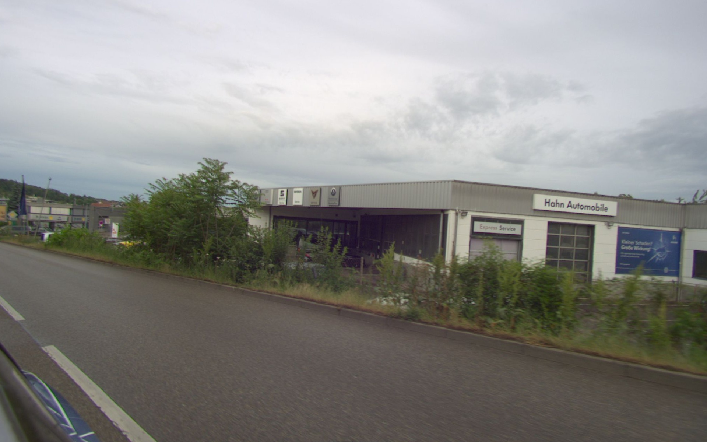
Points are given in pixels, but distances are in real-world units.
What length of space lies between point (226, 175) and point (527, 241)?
15.2 metres

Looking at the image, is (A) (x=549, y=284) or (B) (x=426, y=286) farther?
(B) (x=426, y=286)

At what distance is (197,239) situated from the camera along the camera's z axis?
11764 mm

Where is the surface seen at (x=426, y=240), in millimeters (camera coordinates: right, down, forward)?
(4308, 1115, 20213)

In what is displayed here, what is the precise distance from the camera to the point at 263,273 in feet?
29.9

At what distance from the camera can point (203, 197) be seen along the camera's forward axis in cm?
1154

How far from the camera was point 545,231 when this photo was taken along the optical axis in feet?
62.7

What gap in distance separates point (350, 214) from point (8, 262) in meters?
23.9

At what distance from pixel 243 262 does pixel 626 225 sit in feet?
69.2

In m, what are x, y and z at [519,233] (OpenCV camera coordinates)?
(8.72, 0.70, 18.74)

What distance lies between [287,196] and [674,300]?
2492cm

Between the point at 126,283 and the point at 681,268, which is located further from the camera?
the point at 681,268

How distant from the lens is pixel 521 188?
61.5 ft

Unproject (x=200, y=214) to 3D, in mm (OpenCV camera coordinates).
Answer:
(-4813, -155, 12008)

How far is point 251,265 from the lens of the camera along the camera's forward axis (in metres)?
10.1

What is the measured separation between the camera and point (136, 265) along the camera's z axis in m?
13.4

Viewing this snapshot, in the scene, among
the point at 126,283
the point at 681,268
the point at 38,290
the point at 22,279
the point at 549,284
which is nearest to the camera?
the point at 549,284

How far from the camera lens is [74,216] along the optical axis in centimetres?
7348

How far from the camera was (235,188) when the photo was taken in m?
11.3

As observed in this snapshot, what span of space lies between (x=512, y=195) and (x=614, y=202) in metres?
6.24

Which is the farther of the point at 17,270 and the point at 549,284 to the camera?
the point at 17,270

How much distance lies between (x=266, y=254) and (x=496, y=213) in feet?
42.6

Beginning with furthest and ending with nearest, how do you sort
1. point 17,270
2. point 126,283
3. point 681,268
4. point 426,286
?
point 681,268, point 426,286, point 17,270, point 126,283
